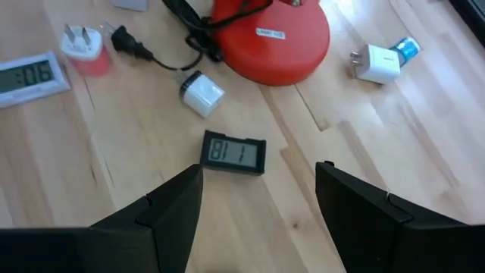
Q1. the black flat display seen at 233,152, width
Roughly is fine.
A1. 33 millimeters

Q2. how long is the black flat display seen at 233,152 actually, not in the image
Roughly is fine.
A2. 62 millimeters

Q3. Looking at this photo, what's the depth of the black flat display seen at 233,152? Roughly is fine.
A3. 245 millimeters

